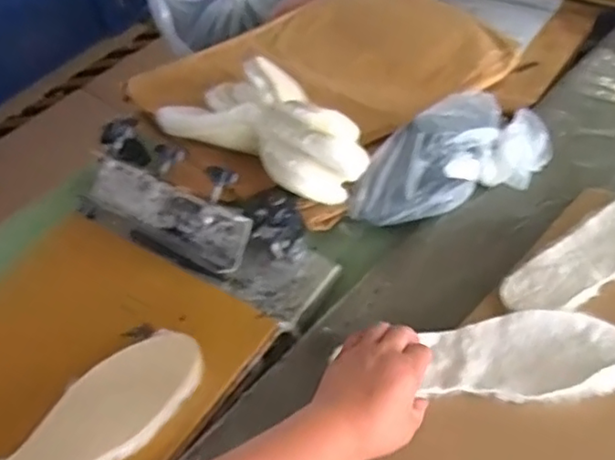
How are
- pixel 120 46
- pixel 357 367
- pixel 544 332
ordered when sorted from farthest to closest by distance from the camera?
1. pixel 120 46
2. pixel 544 332
3. pixel 357 367

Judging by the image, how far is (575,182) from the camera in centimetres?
73.3

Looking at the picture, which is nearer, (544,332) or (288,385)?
(544,332)

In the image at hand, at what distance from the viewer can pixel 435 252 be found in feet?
2.354

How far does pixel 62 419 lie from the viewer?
62.5 cm

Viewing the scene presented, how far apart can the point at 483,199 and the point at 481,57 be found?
0.266 meters

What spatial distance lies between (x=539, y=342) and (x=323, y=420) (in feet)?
0.784

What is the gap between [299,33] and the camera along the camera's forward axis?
102.2 centimetres

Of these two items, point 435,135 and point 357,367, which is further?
point 435,135

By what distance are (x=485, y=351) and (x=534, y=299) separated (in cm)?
7.9

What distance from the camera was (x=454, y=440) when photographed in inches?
21.88

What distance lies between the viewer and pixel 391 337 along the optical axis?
0.531 meters

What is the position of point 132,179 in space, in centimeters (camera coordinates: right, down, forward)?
(-20.5, -5.9, 76.1)

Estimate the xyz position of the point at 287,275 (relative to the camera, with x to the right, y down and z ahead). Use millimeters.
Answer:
(-22, 53, 732)

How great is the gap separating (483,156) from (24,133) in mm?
2105

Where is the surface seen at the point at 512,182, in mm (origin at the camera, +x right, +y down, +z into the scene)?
(244, -57, 732)

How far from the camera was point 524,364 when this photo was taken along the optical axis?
0.566m

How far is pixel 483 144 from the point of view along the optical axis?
71.4cm

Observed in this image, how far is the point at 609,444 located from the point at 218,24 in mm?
1019

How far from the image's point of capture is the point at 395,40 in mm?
957

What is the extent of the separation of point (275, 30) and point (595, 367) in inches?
28.87

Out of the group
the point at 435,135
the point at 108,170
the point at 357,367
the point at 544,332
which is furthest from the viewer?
the point at 108,170

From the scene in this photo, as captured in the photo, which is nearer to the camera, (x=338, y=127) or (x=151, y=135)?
(x=338, y=127)
